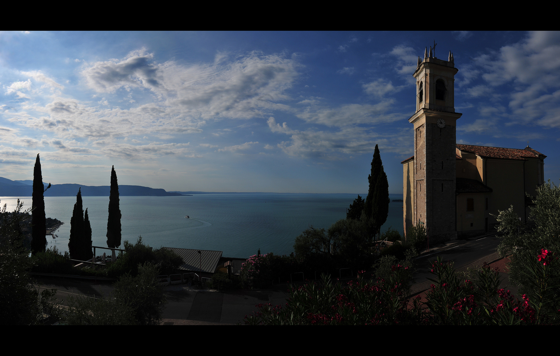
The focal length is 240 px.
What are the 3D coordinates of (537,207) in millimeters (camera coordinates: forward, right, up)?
(9016, 9850, -1118)

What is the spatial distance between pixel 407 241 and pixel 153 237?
191ft

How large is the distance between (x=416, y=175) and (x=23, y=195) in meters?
56.7

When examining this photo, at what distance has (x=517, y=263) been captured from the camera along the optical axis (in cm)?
783

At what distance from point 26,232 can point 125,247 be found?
1234 inches

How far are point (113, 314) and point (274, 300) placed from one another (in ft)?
30.3

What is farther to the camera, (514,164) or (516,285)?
(514,164)

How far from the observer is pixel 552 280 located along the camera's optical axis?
433 cm

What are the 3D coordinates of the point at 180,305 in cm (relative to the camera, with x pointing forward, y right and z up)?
(1246, -525, -673)

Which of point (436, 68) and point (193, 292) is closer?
point (193, 292)

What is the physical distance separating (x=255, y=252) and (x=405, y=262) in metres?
35.2

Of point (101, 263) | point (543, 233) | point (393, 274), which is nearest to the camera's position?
point (393, 274)

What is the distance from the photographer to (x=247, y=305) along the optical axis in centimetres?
1284

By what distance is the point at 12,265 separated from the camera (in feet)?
19.3

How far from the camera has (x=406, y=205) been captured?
28781 mm

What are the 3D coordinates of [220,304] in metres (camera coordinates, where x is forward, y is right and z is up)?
(12.76, -3.23, -6.88)

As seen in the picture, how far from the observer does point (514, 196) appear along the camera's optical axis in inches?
1053

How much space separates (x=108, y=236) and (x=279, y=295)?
21.0m

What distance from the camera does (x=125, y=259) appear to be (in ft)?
53.9

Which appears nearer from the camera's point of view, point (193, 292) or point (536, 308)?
point (536, 308)

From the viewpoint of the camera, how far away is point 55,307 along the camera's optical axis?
895 centimetres

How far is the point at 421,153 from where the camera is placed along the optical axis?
24.9 m

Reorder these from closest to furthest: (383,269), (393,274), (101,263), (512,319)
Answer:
(512,319), (393,274), (383,269), (101,263)
